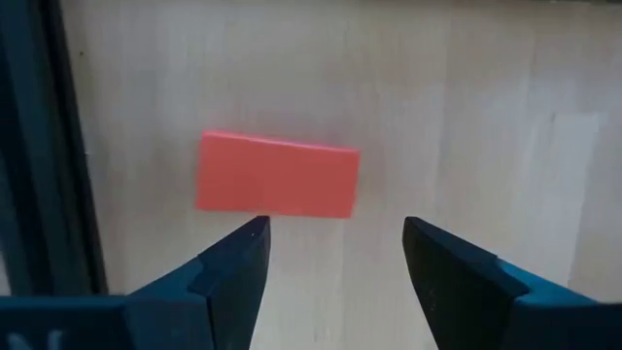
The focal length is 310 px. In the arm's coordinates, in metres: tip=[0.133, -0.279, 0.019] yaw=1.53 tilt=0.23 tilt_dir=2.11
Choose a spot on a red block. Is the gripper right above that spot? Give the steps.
Red block: at (277, 175)
Where the gripper would land: (327, 210)
Offset right in the image ≈ -0.020 m
Offset up in the image ≈ 0.015 m
Image right, in the arm's axes = (cos(yaw), sin(yaw)) = (cos(1.53), sin(1.53)) = (0.041, 0.999)
Image up, in the arm's axes = (-sin(yaw), cos(yaw)) = (-0.999, 0.041)
Move = offset right · image right + offset up · image up = -0.020 · (0.041, 0.999) + 0.015 · (-0.999, 0.041) = (-0.016, -0.019) m
Goal = tip + move = (0.133, -0.279) + (-0.016, -0.019) = (0.117, -0.298) m
Distance to move = √((-0.016)² + (-0.019)²) = 0.025 m
Lined up (within 0.02 m)? 0.025 ≥ 0.02, so no
